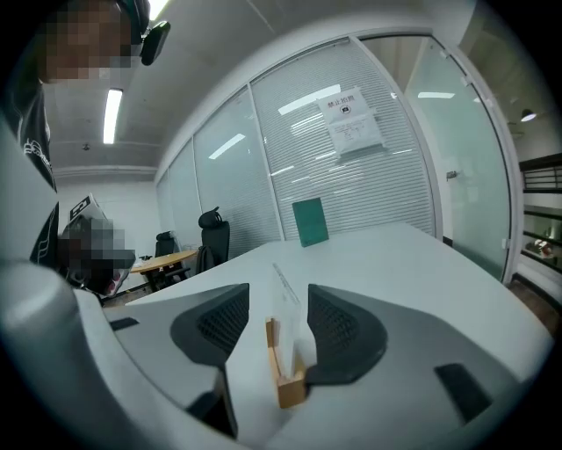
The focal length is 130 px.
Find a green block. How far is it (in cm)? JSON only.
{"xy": [309, 213], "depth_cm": 74.0}
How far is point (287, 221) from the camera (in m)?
1.036
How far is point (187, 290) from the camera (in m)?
0.438
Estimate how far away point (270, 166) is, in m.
1.037
